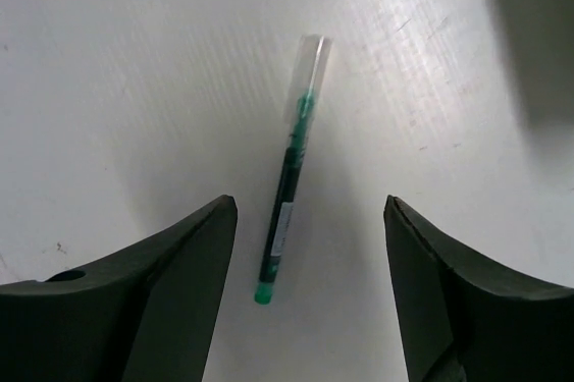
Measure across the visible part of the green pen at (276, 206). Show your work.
Actual size ≈ 14.4 cm
Edge pixels: (255, 300), (317, 35)
Size in pixels = √((317 - 255)² + (300 - 35)²) = 272 px
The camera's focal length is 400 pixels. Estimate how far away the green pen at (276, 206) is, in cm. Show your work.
Depth = focal length · actual size / size in pixels = 400 · 14.4 / 272 = 21.2 cm
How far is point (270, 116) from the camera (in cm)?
20.5
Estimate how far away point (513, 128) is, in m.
0.20
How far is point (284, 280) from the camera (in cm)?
21.9
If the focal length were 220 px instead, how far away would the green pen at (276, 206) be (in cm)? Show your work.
Depth = focal length · actual size / size in pixels = 220 · 14.4 / 272 = 11.6 cm
